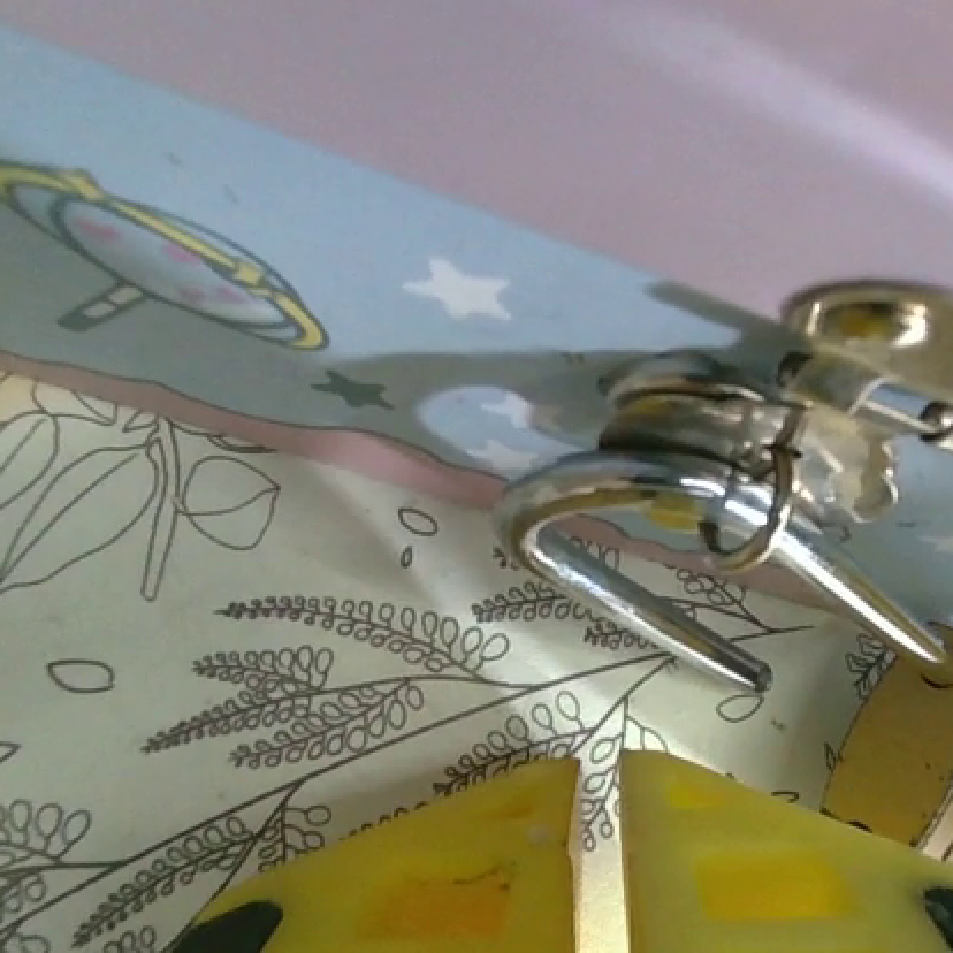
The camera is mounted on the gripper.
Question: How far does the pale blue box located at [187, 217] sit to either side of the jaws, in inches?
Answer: Left 1.0 inches

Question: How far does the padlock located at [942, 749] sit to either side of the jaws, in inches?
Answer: Right 1.5 inches

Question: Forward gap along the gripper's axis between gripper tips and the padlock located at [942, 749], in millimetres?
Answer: 9 millimetres

